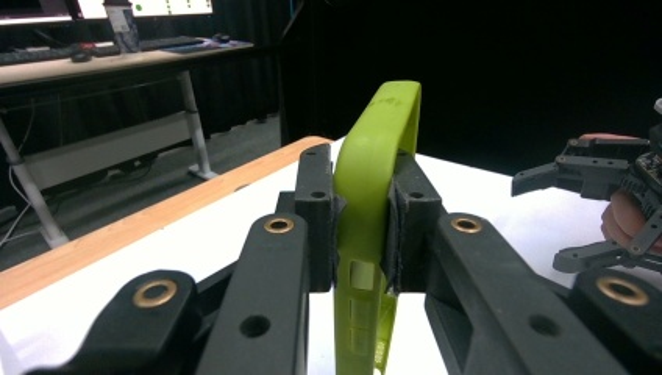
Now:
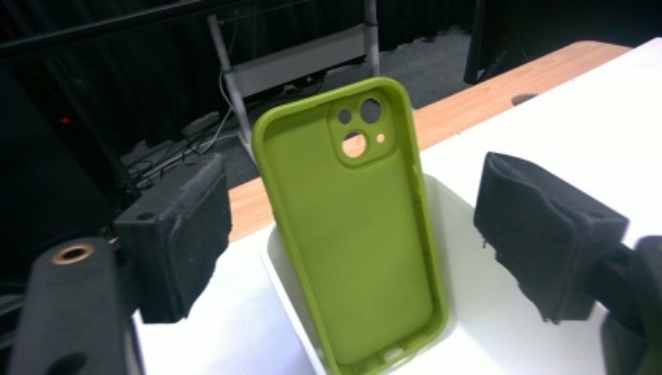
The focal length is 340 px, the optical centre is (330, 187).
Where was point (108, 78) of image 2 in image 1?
out of view
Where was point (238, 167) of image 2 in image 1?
hidden
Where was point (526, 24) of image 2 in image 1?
[320, 112]
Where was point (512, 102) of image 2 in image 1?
[235, 190]
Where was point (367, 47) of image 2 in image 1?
[191, 132]
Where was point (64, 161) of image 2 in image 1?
out of view
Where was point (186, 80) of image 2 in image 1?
out of view
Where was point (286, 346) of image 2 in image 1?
out of view
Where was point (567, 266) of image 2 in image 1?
on the gripper
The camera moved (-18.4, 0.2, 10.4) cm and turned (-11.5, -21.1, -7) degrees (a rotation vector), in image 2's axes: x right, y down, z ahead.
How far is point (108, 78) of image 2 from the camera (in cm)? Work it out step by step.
Same point in image 1: out of view, so can't triangulate
Estimated depth: about 151.1 cm
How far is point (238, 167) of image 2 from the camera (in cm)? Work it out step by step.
Same point in image 1: hidden, so can't triangulate
Estimated depth: about 157.5 cm
